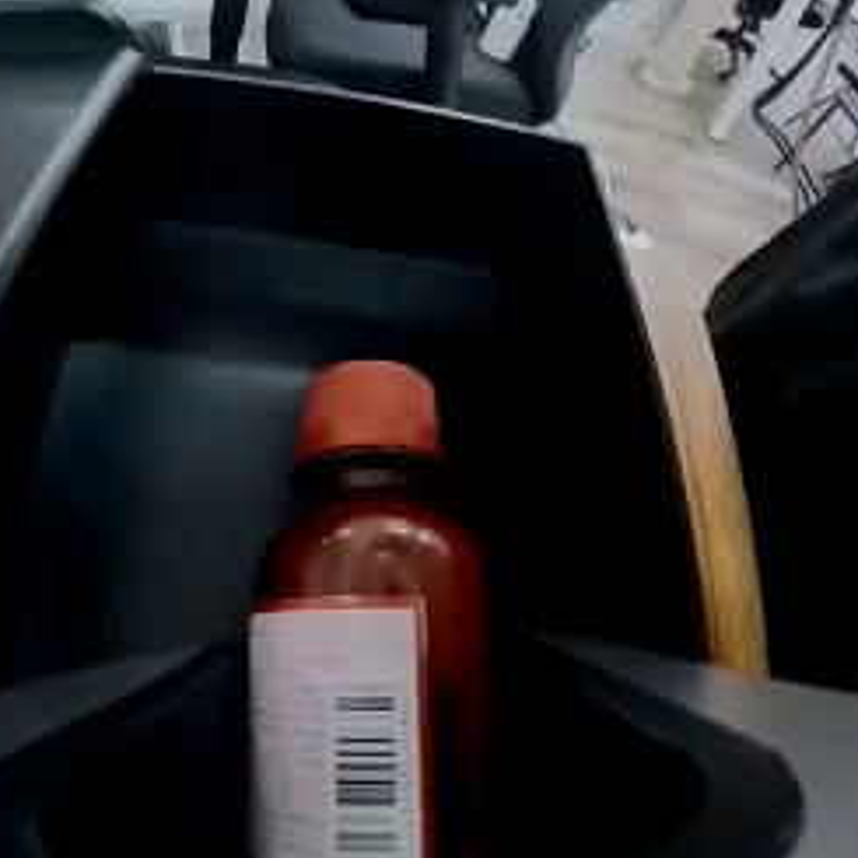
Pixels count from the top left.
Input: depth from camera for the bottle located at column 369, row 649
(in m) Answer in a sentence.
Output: Seen from the camera, the bottle located at column 369, row 649 lies at a depth of 0.078 m.
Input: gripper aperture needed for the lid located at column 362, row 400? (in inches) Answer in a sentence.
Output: The physical width of the lid located at column 362, row 400 comes out to 0.6 in.
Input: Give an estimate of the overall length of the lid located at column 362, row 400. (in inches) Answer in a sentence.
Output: Physically, the lid located at column 362, row 400 is about 1.0 in in length.
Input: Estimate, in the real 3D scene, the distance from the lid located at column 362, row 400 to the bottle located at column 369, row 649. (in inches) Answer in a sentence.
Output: The bottle located at column 369, row 649 lies at a distance from the lid located at column 362, row 400 of about 1.7 in.
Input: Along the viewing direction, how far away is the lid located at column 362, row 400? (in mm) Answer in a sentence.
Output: The estimated depth of the lid located at column 362, row 400 from the camera is 96 mm.
